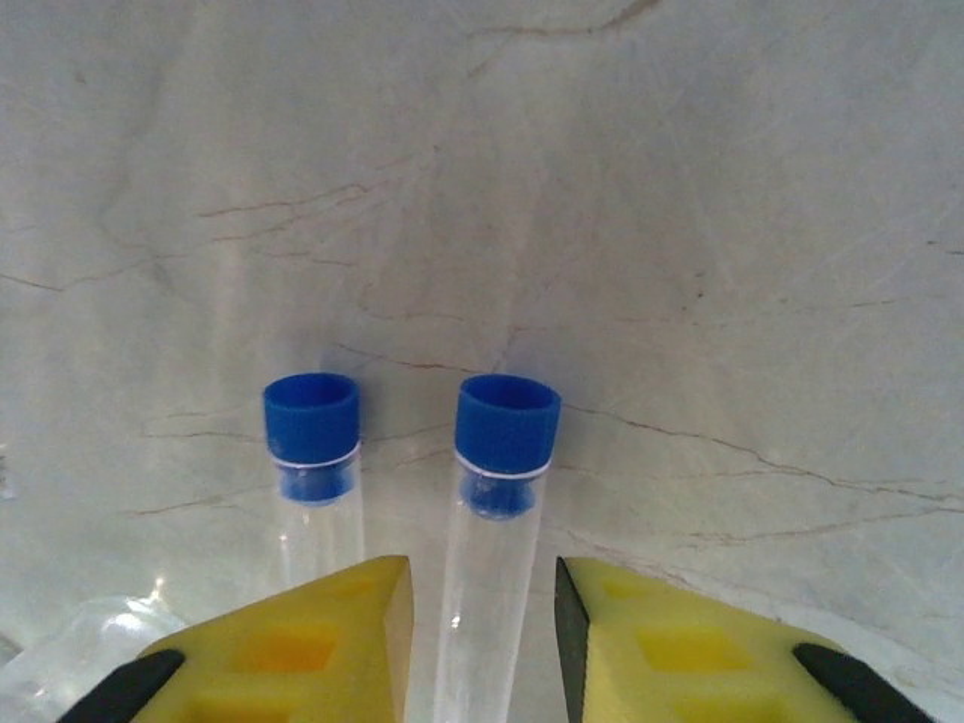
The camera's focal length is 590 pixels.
(1) Would pulling the blue-capped tube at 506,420 toward the small blue cap at 312,425 mean dragging it to the right in the image?
Solution: no
(2) Suppose the blue-capped tube leans over sideways onto the small blue cap at 312,425. Which side of the blue-capped tube should be propped, right or left, camera's view?
Solution: left
